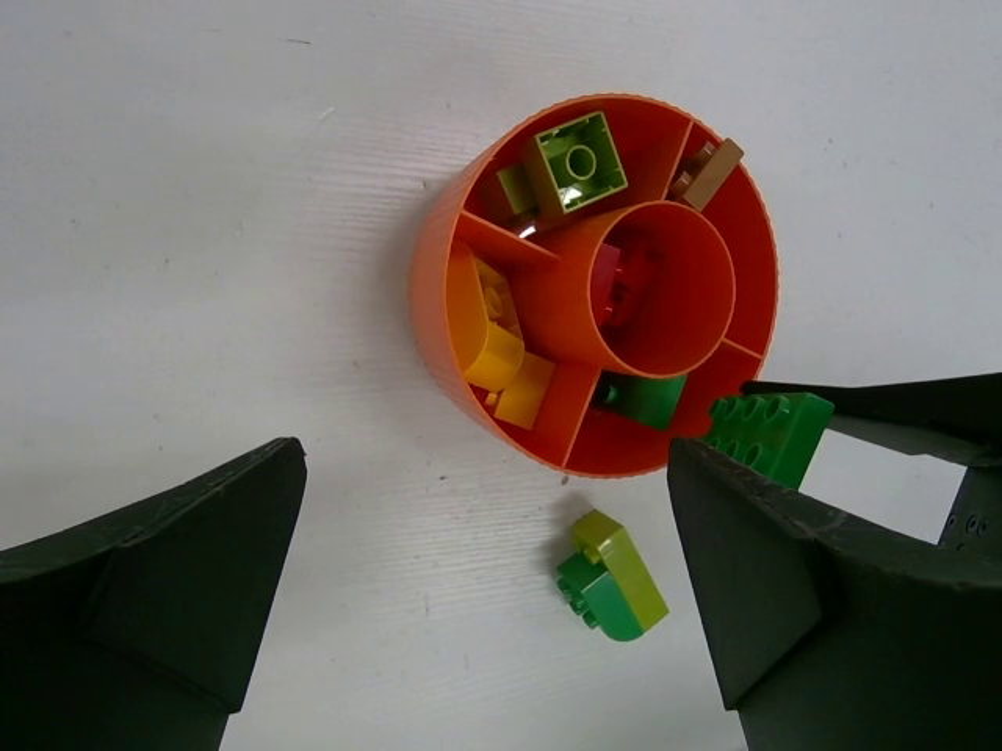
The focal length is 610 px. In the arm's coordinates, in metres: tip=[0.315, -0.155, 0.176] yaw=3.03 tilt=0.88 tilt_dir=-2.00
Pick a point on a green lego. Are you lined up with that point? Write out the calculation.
Green lego: at (771, 431)
Spot straight below the gripper: (379, 396)
Error right in the picture ≈ 0.095 m
Error up in the picture ≈ -0.001 m
Picture right, in the arm's axes = (cos(yaw), sin(yaw)) = (cos(3.03), sin(3.03)) = (-0.994, 0.111)
Picture up, in the arm's axes = (-sin(yaw), cos(yaw)) = (-0.111, -0.994)
Move = error right × picture right + error up × picture up = 0.095 × (-0.994, 0.111) + (-0.001) × (-0.111, -0.994) = (-0.094, 0.012) m
Target = tip + move = (0.315, -0.155) + (-0.094, 0.012) = (0.221, -0.143) m
Length of the move = √((-0.094)² + 0.012²) = 0.095 m
Lined up (within 0.02 m)? 0.095 ≥ 0.02, so no
